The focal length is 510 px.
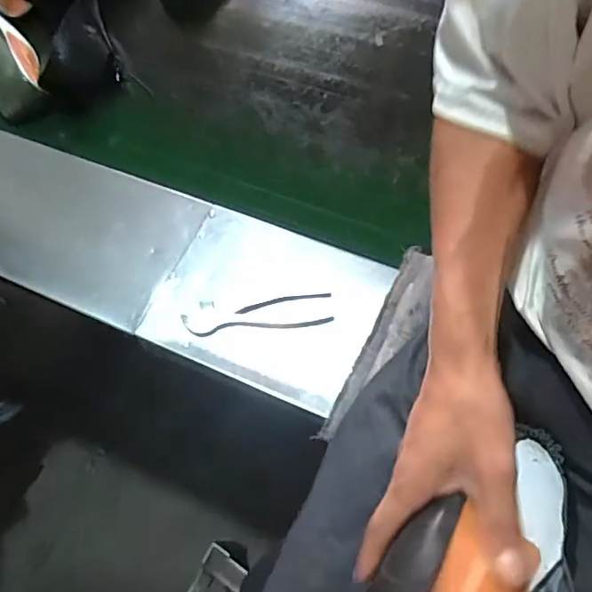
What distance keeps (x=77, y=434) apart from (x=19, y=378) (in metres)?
0.237

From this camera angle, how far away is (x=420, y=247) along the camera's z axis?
674 mm

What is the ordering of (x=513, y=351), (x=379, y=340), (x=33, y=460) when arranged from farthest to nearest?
(x=33, y=460) > (x=379, y=340) > (x=513, y=351)

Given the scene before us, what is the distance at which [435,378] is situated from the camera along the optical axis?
33.3cm

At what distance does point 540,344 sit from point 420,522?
0.537 ft

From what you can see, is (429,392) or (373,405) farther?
(373,405)

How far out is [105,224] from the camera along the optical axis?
2.498 feet

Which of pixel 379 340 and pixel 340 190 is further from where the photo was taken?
pixel 340 190

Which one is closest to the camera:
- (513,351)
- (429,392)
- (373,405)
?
(429,392)

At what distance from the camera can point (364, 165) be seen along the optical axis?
79.4 centimetres

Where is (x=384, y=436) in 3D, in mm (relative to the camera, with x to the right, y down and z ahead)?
(79, 124, 457)

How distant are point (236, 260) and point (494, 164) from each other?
409 mm

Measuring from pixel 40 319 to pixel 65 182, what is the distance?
0.339 m

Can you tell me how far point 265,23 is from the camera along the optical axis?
960mm

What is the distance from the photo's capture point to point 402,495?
337mm

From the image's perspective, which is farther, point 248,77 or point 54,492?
point 54,492

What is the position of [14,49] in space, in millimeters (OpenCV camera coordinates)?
(-484, -425, 885)

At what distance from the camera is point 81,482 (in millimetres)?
1238

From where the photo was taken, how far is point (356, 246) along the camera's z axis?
70.6 cm

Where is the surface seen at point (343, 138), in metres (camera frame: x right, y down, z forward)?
(0.076, -0.251, 0.817)

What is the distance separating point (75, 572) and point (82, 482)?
0.679 feet

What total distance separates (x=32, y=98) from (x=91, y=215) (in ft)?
0.894

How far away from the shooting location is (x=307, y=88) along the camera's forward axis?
0.872 metres
